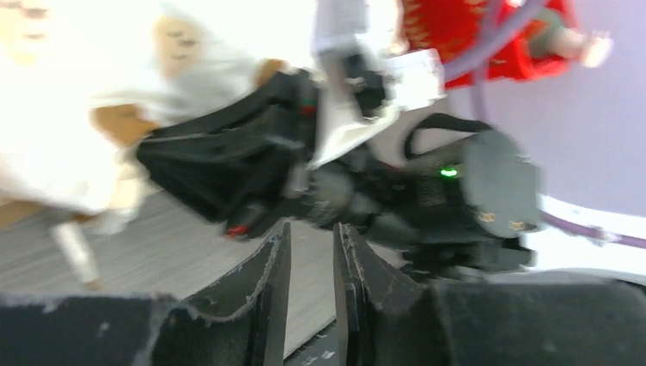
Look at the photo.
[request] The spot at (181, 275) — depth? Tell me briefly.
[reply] Roughly 404 mm from the viewpoint.
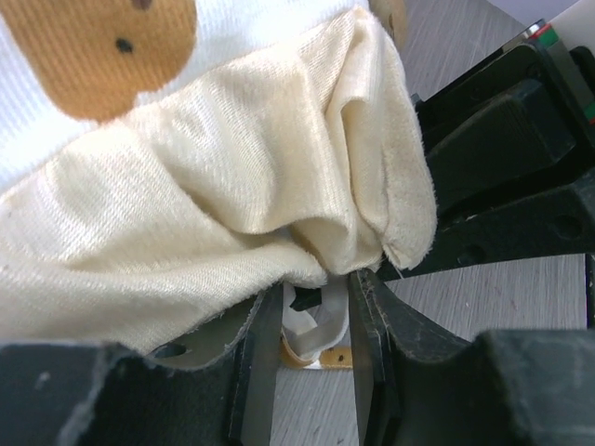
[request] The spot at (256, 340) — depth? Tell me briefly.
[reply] Roughly 85 mm from the viewpoint.
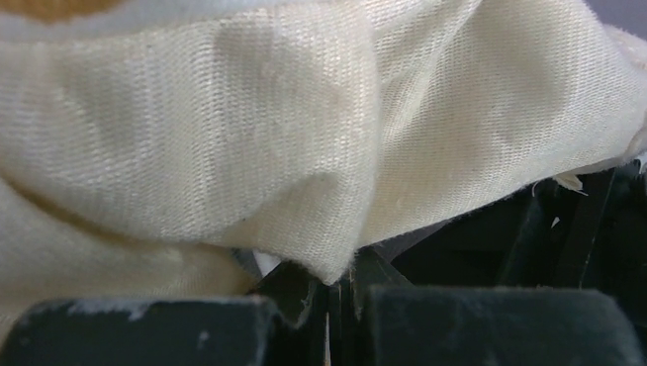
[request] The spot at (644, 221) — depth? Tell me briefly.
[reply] Roughly 160 mm from the viewpoint.
